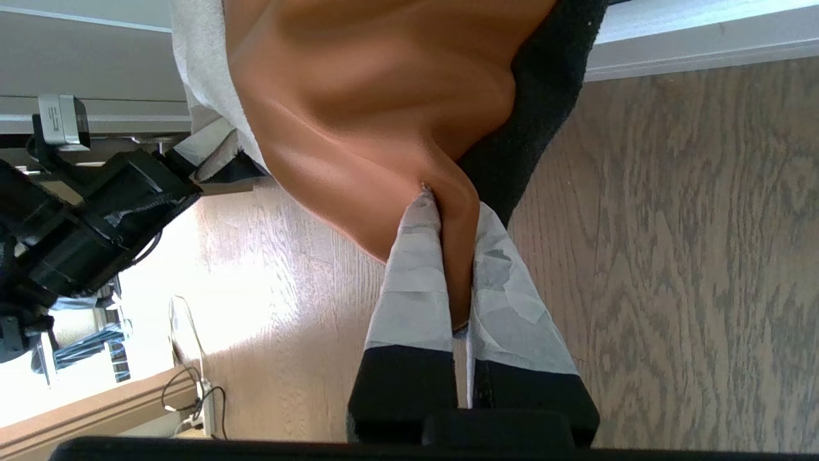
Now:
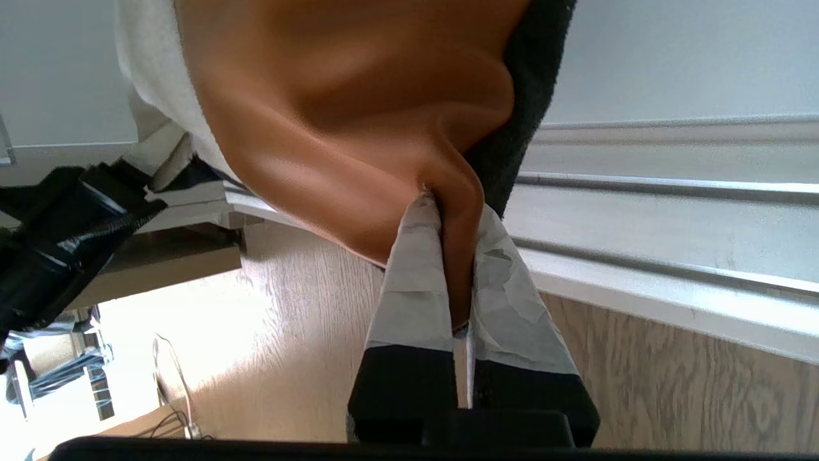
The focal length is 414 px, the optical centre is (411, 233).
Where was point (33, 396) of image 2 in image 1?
[57, 365]
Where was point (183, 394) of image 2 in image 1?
[197, 357]
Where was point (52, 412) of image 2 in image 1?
[74, 380]
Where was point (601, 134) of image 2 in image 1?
out of view
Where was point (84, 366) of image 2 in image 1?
[105, 341]
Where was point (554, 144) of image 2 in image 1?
out of view
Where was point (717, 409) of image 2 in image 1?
[747, 206]
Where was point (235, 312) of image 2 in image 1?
[247, 246]
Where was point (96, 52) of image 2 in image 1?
out of view
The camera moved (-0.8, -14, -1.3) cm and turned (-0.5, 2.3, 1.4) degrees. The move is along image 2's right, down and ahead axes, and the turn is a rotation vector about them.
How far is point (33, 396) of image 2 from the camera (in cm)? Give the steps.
Same point in image 1: (57, 365)
Lens distortion: small
Without the rotation = (57, 365) rotated by (0.5, -2.3, -1.4) degrees = (32, 375)
Disparity in y = 375 - 396 = -21 px
Pixels from centre = 375 - 233 = 142 px
Depth = (focal length * move down - pixels from centre * move ahead) / disparity = (414 * (-14) - 142 * (-1.3)) / (-21) = (-5796 - (-184.6)) / (-21) = -5611.4 / (-21) = 267.2 cm
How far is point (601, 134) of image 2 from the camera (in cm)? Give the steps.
Same point in image 1: out of view, so can't triangulate
Depth ~ 21.7 cm
